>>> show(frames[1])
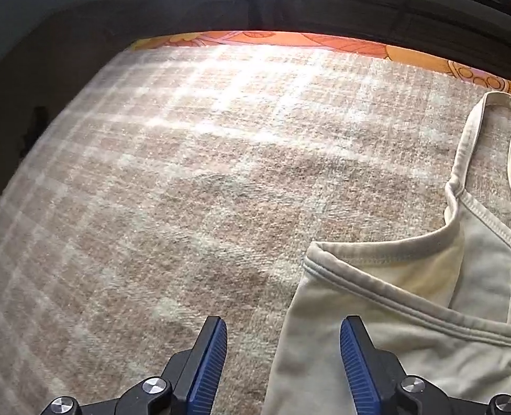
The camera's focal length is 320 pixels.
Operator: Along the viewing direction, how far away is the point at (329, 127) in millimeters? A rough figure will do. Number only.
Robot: 185
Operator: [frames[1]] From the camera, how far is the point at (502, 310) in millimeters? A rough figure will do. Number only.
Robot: 113
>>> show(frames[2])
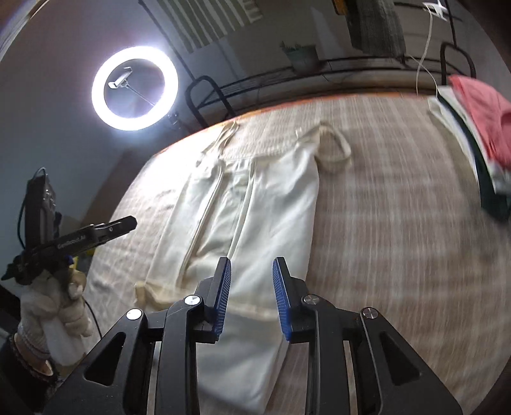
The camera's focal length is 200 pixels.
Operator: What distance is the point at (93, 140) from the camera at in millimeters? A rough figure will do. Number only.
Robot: 1495
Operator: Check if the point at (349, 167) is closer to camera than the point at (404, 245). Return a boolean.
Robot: False
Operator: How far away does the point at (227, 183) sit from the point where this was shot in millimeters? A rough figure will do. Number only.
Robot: 271
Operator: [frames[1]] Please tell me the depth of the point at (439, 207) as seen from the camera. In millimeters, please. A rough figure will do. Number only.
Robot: 146
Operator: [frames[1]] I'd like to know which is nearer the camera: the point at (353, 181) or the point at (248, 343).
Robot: point at (248, 343)
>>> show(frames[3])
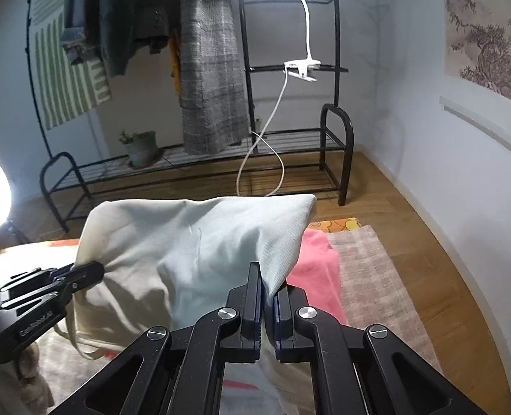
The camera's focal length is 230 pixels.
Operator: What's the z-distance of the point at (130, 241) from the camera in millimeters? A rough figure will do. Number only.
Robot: 187
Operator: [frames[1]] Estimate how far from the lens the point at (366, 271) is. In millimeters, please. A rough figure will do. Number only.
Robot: 130
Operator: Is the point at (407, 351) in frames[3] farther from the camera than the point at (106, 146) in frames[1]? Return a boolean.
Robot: False
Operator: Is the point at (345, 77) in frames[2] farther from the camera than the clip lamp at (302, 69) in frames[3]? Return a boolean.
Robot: True
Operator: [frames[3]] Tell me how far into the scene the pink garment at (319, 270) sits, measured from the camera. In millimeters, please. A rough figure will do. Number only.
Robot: 219
